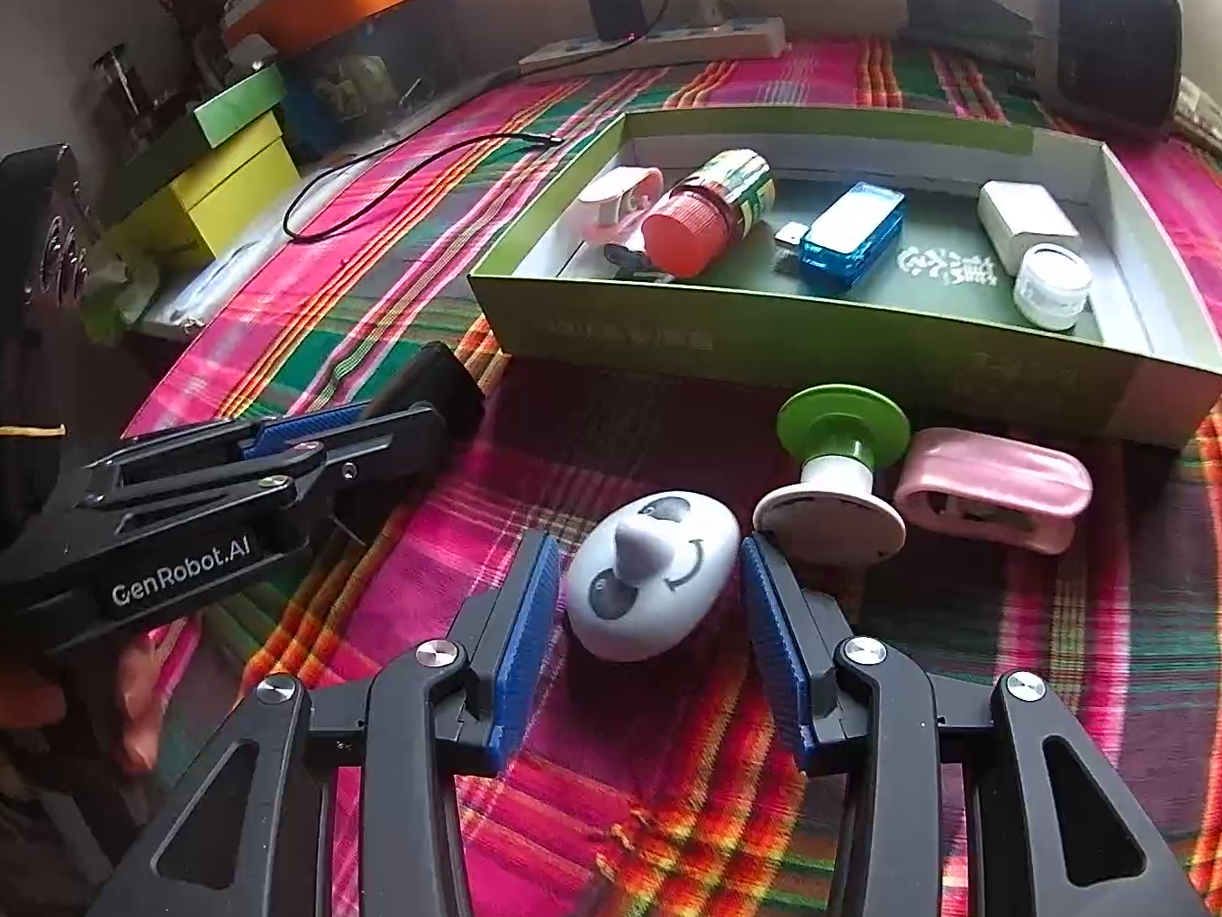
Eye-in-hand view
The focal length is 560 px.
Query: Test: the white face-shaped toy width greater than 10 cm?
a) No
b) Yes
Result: a) No
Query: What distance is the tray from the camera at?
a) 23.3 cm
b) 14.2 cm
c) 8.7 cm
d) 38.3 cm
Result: b) 14.2 cm
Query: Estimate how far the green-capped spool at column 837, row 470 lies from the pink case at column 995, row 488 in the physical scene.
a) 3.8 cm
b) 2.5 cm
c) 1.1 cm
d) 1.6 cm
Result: a) 3.8 cm
